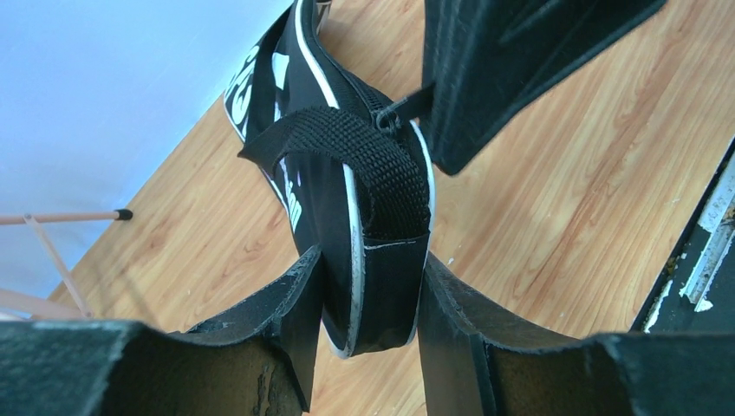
### depth check: point (681,27) beyond point (424,87)? (Y/N)
Y

### How far away does point (145,54) sit from the point where this was shot?
Depth: 607 mm.

### If I'm looking through this camera, how far away is point (414,341)?
Its depth is about 313 mm.

### In this picture, how far from the camera is point (352,256)?
About 109 mm from the camera.

### Q: distance between point (39,31) and point (511,81)?
~683 mm

### Point (681,27) from point (414,341), distance?
They're about 376 mm apart.

### Estimate the camera's range to point (39,31).
Its depth is about 515 mm.

### Would you say point (511,81) lies more than 220 mm from where the camera is? (Y/N)
N

